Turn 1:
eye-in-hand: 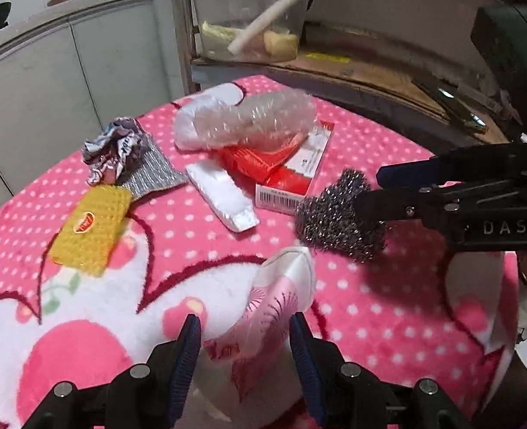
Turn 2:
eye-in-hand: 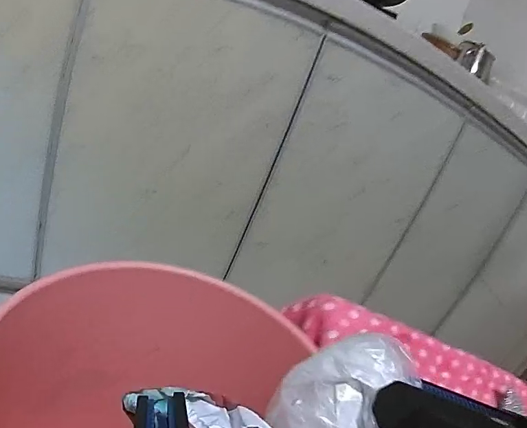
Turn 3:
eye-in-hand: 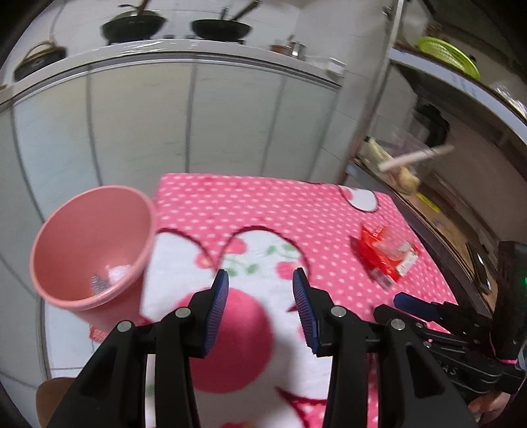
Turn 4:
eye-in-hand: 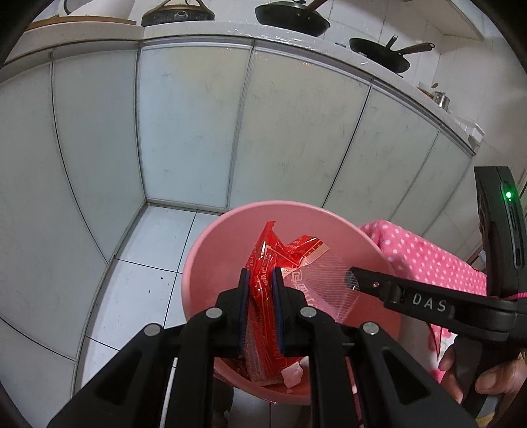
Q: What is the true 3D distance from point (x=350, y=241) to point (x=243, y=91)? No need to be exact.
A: 543 millimeters
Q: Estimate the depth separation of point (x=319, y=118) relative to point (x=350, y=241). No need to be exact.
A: 343 millimeters
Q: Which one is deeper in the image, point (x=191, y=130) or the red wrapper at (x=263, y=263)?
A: Point (x=191, y=130)
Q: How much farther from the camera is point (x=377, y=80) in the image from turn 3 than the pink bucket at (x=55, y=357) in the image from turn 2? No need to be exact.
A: 139 millimeters
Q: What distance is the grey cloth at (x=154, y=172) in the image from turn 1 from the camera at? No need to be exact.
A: 243 millimeters
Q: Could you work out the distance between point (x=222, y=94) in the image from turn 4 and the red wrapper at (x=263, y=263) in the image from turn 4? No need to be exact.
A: 600 millimeters
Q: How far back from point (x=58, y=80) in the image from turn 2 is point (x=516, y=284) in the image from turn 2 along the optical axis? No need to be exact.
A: 441 millimeters
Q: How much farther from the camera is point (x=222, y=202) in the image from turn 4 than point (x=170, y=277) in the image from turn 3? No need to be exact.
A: 634 millimeters
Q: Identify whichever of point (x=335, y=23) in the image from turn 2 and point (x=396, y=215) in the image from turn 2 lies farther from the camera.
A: Point (x=396, y=215) in the image from turn 2
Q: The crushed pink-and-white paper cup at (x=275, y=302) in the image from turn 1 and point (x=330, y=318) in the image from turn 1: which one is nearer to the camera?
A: The crushed pink-and-white paper cup at (x=275, y=302) in the image from turn 1
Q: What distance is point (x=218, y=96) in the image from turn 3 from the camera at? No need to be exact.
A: 668 millimeters
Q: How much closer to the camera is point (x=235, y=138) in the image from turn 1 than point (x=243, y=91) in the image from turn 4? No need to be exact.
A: 322 millimeters
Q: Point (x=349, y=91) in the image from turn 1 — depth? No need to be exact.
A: 403 millimeters
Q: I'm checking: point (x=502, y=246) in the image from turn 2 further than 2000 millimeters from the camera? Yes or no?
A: No
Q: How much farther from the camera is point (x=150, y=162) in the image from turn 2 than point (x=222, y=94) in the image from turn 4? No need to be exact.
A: 196 millimeters
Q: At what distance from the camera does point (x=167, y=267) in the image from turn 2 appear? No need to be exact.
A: 290 millimeters
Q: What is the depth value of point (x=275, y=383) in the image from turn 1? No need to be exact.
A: 125 millimeters
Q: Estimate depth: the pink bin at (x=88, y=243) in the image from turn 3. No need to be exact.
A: 285 millimeters
